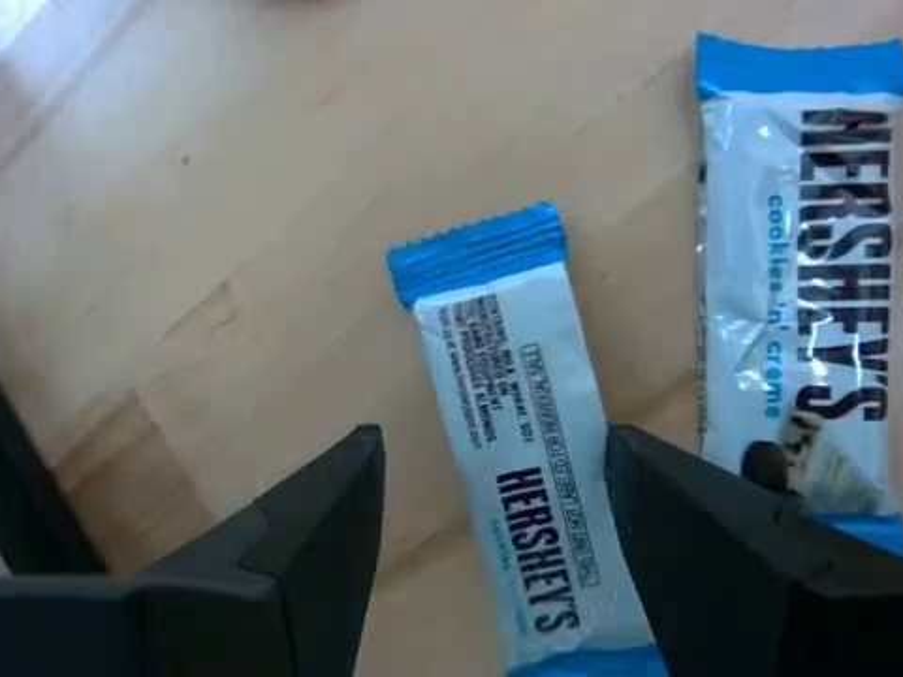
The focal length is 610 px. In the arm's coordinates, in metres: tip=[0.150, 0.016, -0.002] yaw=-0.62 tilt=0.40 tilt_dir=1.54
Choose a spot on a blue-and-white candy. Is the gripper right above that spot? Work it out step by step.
Blue-and-white candy: at (510, 493)
Spot straight below the gripper: (499, 448)
Offset right in the picture ≈ 0.002 m
Offset up in the picture ≈ -0.008 m
Picture right, in the arm's axes = (cos(yaw), sin(yaw)) = (cos(-0.62), sin(-0.62)) = (0.814, -0.581)
Picture up, in the arm's axes = (-sin(yaw), cos(yaw)) = (0.581, 0.814)
Move = offset right × picture right + offset up × picture up = 0.002 × (0.814, -0.581) + (-0.008) × (0.581, 0.814) = (-0.003, -0.008) m
Goal = tip + move = (0.150, 0.016) + (-0.003, -0.008) = (0.147, 0.008) m
Length of the move = √((-0.003)² + (-0.008)²) = 0.009 m
Lined up (within 0.02 m)? 0.009 < 0.02, so yes
